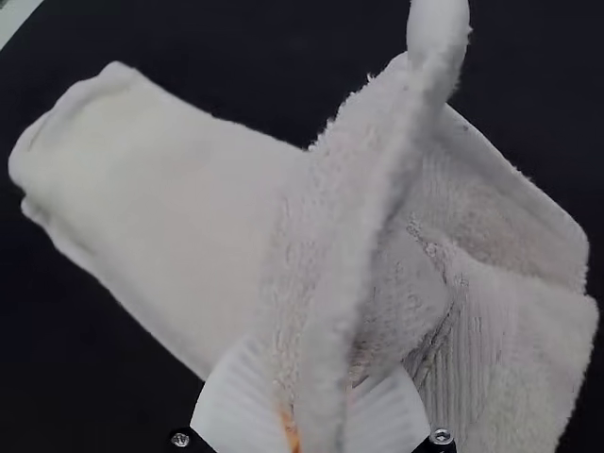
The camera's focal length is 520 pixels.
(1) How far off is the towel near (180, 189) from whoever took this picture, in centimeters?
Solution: 24.7 centimeters
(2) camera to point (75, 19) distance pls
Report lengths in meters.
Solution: 0.408 meters
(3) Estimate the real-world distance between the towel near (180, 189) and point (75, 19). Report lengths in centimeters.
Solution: 29.4 centimeters
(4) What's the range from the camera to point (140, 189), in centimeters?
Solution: 25.3 centimeters
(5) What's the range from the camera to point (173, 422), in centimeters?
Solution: 20.6 centimeters
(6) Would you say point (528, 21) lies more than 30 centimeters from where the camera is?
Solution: No
